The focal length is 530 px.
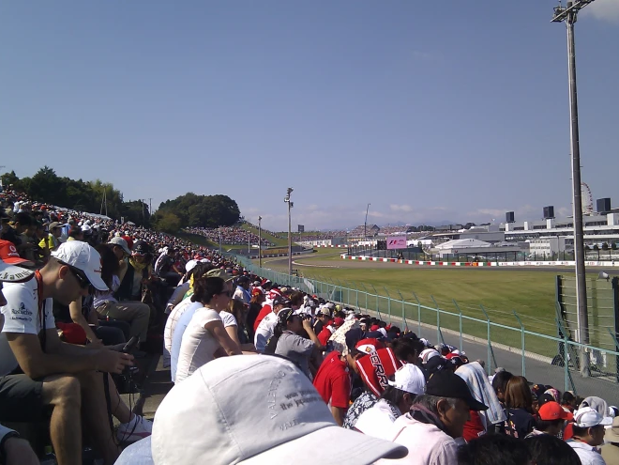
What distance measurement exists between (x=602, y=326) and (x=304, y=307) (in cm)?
945

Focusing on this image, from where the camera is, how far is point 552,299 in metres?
32.0

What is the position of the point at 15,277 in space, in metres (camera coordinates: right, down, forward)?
(-1.43, 0.22, 2.60)

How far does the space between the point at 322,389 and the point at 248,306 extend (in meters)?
5.42

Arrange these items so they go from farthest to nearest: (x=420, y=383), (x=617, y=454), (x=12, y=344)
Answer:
(x=617, y=454) > (x=420, y=383) > (x=12, y=344)

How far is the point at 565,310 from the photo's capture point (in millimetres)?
18179

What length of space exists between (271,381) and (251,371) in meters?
0.06

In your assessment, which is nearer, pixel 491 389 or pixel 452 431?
pixel 452 431

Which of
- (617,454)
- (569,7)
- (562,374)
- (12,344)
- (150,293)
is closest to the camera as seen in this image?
(12,344)

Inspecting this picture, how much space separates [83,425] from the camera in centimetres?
308

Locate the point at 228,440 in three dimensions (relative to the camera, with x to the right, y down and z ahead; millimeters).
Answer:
(-197, 504, 1287)

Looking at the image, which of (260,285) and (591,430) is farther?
(260,285)

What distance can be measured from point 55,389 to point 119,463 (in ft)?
4.05

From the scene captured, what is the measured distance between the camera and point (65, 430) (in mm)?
2768

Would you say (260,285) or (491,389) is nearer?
(491,389)

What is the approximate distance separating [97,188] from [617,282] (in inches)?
3038

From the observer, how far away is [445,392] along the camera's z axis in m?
3.21

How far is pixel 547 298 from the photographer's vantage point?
3277 cm

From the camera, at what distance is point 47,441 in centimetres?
305

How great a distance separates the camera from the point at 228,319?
463cm

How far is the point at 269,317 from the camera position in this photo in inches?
273

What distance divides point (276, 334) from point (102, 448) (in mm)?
3450

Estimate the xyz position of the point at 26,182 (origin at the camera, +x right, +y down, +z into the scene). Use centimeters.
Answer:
(-3096, -544, 5861)
